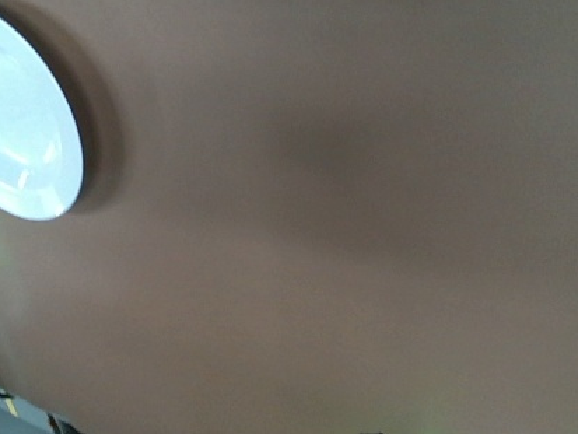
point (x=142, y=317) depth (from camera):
615 mm
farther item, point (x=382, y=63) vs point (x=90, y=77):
point (x=90, y=77)
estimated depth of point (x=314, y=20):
367 mm
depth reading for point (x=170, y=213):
512 mm
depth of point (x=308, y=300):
494 mm
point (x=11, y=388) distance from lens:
897 mm
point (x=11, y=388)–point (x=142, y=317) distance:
464 mm
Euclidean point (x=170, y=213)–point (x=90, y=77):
141 mm
